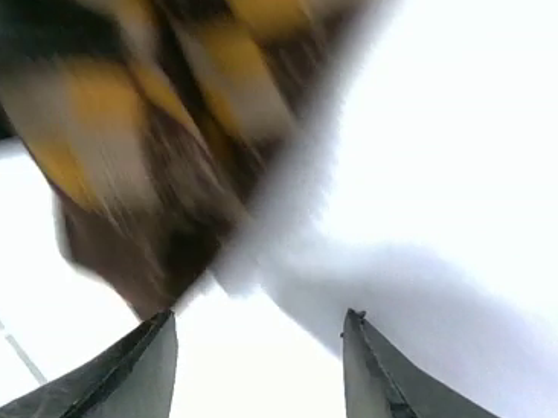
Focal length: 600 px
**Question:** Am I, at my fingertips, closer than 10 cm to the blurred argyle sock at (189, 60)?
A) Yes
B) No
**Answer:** A) Yes

